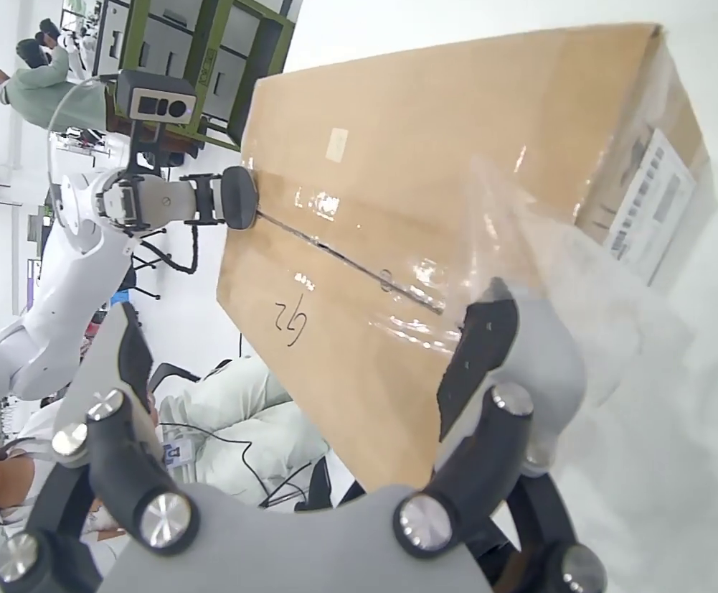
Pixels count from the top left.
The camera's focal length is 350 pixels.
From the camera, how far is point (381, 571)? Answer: 52 mm
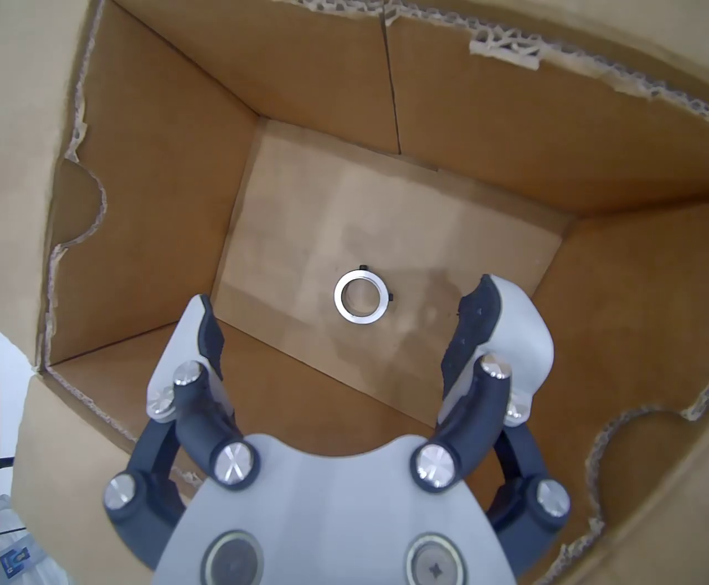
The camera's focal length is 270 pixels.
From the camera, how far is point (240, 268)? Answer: 282 mm
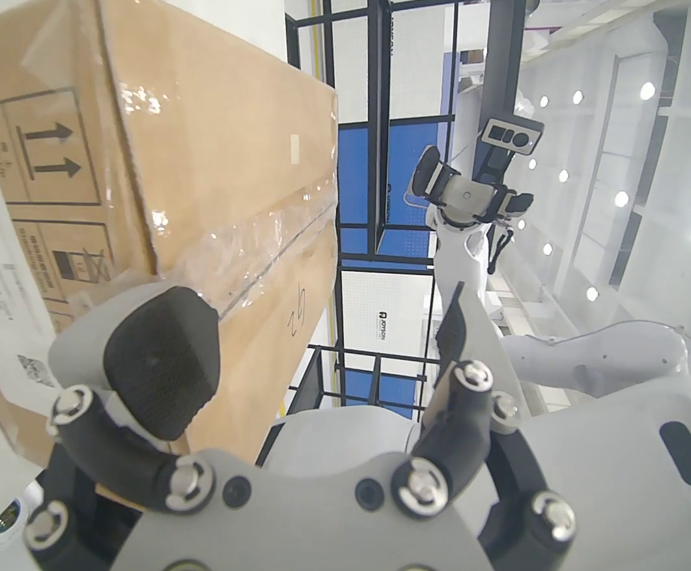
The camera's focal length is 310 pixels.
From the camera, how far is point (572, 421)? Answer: 375 mm
